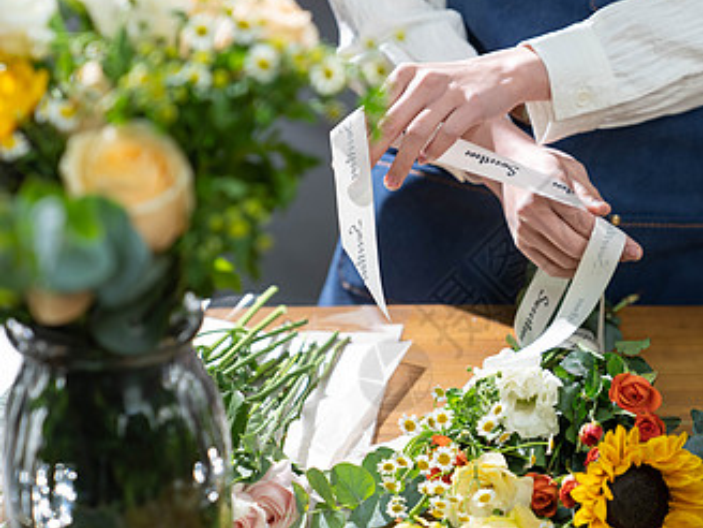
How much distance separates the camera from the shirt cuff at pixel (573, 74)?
Estimated at 140.4 centimetres.
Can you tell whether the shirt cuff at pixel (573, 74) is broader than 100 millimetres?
No.
